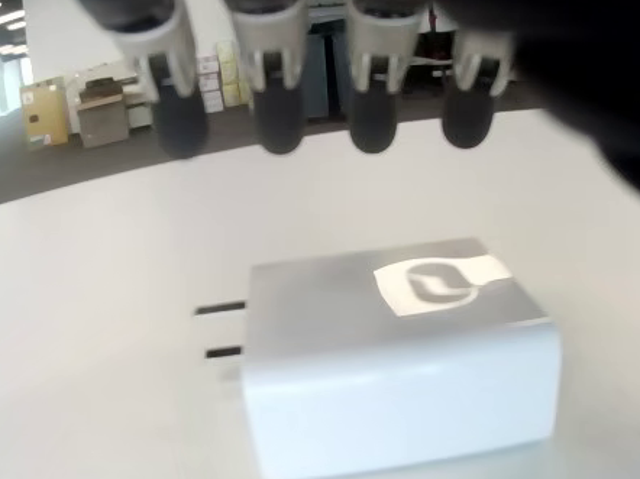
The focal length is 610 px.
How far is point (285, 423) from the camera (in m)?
0.118
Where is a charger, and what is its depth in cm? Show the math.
Position in the image: (400, 361)
Endpoints: (242, 378), (558, 335)
Size in pixels = sqrt((558 - 242)^2 + (378 - 335)^2) = 319 px
True size: about 6.4 cm
Distance = focal length * true size / size in pixels = 610 * 6.4 / 319 = 12.2 cm
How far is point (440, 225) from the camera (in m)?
0.258
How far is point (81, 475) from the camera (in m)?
0.134
